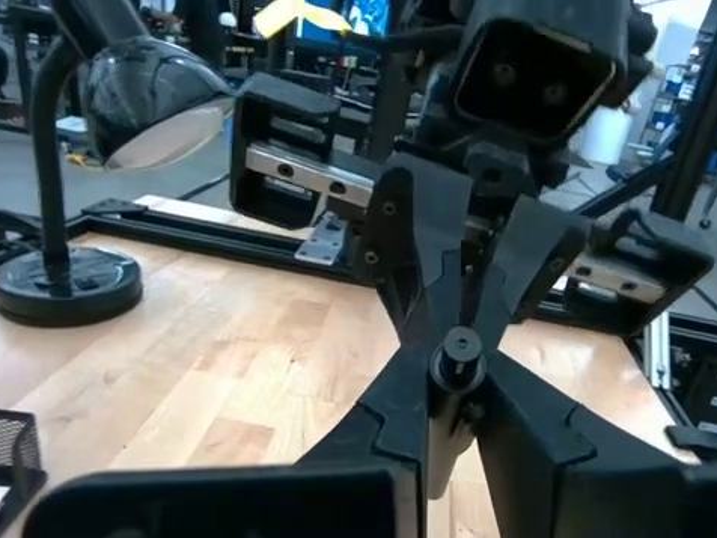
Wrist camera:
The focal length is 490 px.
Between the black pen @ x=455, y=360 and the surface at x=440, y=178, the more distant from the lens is the surface at x=440, y=178.
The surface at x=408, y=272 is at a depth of 16 centimeters.
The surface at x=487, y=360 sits 9 centimeters from the camera.
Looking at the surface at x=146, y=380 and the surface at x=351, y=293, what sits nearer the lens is the surface at x=146, y=380.
